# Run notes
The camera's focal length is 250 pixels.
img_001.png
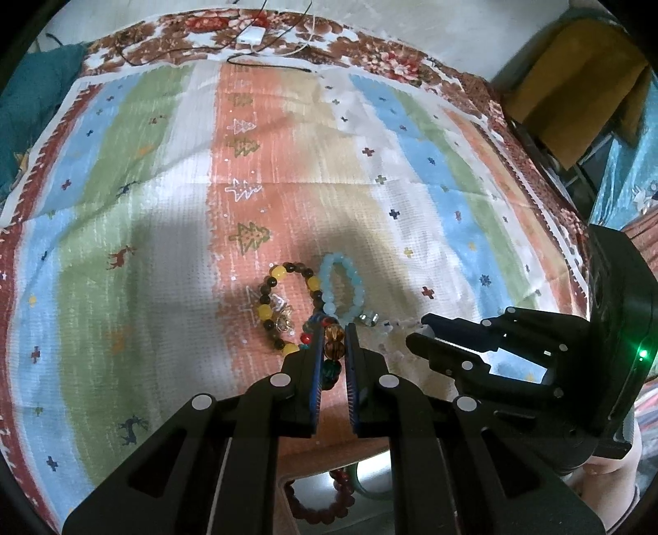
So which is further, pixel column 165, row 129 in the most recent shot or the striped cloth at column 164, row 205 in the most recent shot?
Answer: Pixel column 165, row 129 in the most recent shot is deeper.
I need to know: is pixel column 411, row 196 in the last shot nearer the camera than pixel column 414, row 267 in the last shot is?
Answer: No
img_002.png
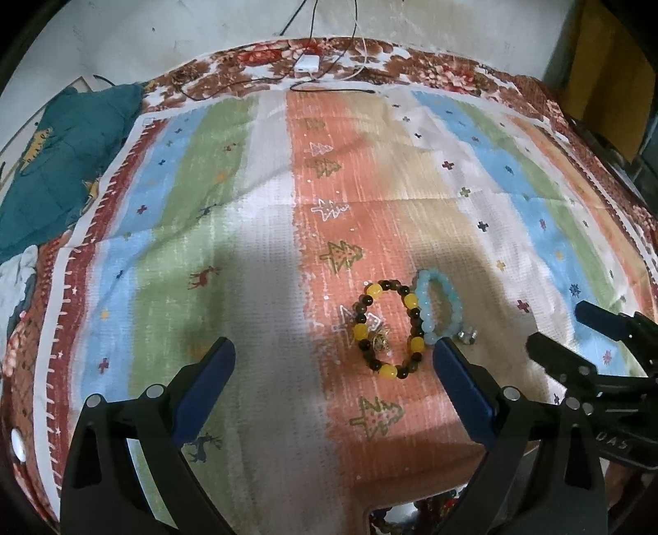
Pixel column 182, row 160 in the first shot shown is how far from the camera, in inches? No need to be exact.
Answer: About 9 inches from the camera.
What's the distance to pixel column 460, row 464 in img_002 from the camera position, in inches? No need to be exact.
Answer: 6 inches, roughly.
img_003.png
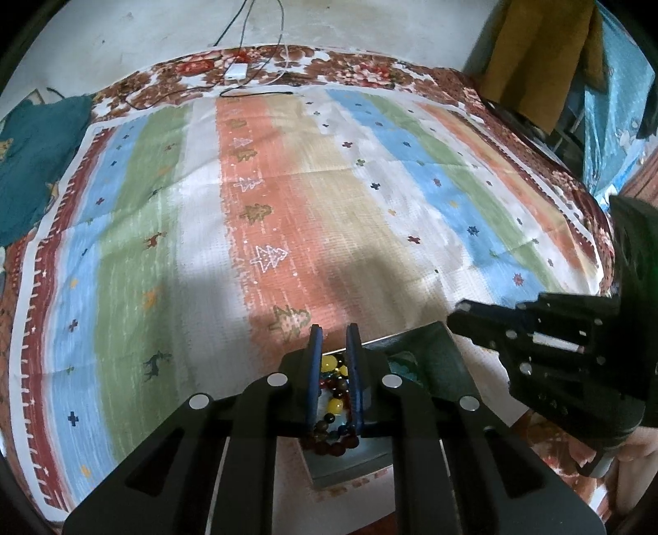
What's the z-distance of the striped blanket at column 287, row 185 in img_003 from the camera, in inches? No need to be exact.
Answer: About 14 inches.
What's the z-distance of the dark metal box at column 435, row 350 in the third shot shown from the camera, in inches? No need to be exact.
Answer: Depth: 8 inches.
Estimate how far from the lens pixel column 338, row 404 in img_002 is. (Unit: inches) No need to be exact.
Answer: Estimated at 7 inches.
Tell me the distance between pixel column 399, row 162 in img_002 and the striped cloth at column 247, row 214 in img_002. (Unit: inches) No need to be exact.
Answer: The distance is about 9 inches.
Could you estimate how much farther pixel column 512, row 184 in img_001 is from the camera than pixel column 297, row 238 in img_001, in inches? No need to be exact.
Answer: Close to 13 inches.
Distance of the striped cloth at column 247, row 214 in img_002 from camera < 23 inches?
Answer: Yes
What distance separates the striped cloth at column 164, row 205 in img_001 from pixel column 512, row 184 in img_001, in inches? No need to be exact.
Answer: The distance is about 33 inches.
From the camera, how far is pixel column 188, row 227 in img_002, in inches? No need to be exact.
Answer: Roughly 10 inches from the viewpoint.
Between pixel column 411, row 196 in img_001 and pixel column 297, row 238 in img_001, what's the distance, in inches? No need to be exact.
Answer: My estimate is 8 inches.
